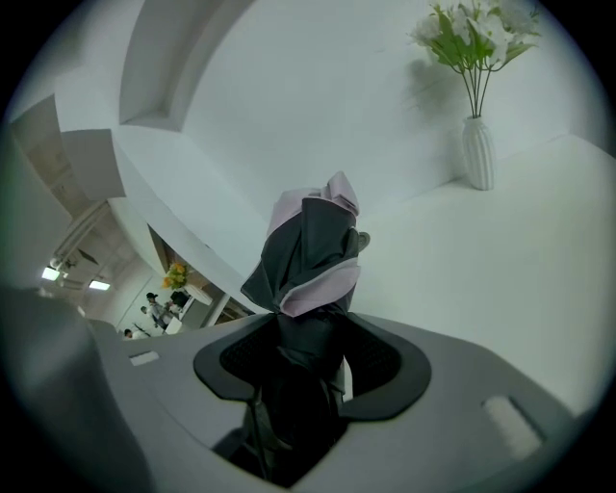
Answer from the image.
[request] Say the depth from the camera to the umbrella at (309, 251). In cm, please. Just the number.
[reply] 9.9
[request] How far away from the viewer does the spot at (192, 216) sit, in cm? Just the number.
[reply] 31.6
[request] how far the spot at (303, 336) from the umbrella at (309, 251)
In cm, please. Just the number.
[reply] 5.9
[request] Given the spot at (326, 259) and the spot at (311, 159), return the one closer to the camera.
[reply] spot at (326, 259)
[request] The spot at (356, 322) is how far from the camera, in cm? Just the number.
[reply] 9.0
